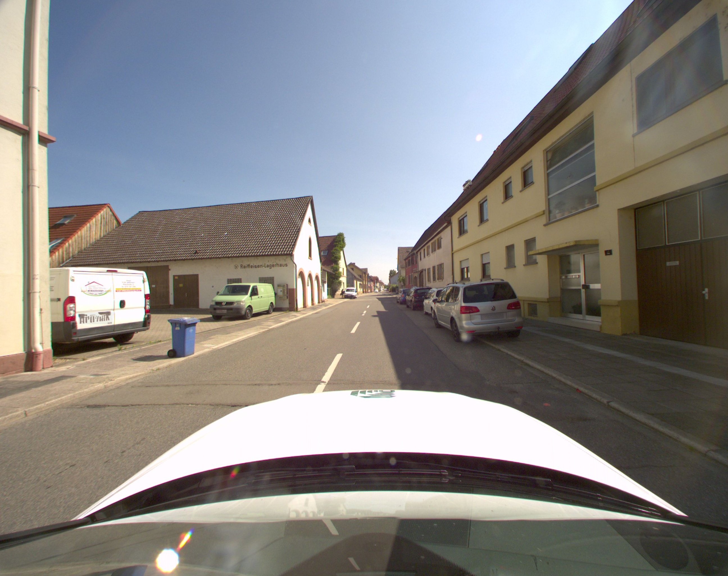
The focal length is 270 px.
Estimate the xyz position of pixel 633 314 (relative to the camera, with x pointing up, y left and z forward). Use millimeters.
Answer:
(-715, -6792, 6988)

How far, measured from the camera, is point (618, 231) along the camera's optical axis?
7.02 meters

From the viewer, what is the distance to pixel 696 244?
5.63 metres

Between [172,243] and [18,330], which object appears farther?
[172,243]

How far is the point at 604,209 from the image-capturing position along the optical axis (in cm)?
734

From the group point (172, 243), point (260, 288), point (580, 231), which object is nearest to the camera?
point (580, 231)

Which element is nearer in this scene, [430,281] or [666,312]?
[666,312]

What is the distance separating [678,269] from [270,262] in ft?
64.4

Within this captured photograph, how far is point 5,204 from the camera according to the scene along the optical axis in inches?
193

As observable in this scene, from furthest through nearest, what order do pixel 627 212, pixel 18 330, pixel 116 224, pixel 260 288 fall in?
pixel 116 224, pixel 260 288, pixel 627 212, pixel 18 330

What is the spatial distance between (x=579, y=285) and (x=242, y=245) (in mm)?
20087

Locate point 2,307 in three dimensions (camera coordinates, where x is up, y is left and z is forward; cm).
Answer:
(-36, 651, 484)

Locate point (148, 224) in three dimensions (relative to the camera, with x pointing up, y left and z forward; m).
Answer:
(5.79, 20.88, 25.73)

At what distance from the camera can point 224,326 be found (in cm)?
1177

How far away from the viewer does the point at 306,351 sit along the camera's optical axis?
676 centimetres

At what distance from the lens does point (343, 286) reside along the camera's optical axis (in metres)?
51.3

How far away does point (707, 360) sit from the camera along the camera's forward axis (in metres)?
4.68

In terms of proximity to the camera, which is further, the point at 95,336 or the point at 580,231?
the point at 580,231

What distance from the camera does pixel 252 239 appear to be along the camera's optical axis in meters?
20.7

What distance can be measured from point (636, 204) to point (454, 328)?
5.28 meters

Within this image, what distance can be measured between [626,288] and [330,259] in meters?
40.8

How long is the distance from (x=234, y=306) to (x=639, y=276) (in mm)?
15309

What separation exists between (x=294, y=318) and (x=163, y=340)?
7.12 metres
